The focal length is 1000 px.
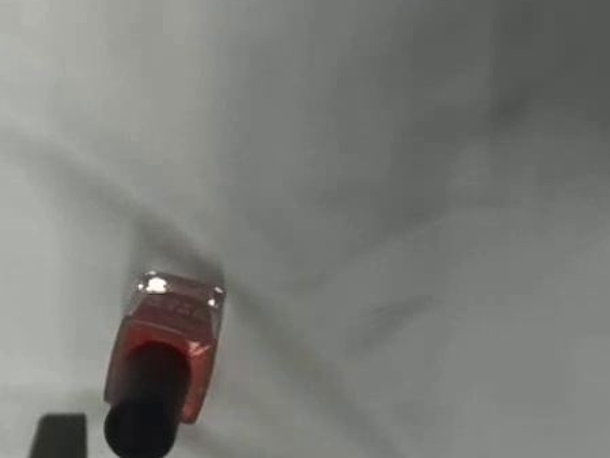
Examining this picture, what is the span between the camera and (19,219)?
293mm

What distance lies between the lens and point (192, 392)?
0.26 meters

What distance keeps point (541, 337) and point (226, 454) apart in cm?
10.2

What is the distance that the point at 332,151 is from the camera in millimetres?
291

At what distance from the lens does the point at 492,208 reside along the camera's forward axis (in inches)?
11.65

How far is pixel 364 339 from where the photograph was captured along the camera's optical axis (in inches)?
11.98

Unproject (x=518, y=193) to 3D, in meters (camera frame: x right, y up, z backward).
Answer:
(0.059, 0.009, -0.295)

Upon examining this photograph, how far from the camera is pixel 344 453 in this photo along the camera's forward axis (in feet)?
1.03

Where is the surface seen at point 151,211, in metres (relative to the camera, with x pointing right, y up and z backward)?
(-0.046, 0.005, -0.294)

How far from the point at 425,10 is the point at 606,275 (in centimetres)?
9.2

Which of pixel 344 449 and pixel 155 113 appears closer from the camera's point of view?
pixel 155 113

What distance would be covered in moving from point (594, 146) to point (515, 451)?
9.5 cm

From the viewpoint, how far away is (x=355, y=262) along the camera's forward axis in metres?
0.30

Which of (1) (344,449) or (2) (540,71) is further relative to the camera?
(1) (344,449)

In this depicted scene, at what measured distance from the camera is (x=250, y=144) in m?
0.29

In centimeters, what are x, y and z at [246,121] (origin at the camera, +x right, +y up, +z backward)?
(-1.7, 3.0, -28.8)

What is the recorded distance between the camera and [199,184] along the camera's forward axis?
29.2 centimetres

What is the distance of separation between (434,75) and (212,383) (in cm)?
11.2

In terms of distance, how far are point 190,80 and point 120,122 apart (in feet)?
0.08

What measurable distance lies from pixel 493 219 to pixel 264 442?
0.10 metres
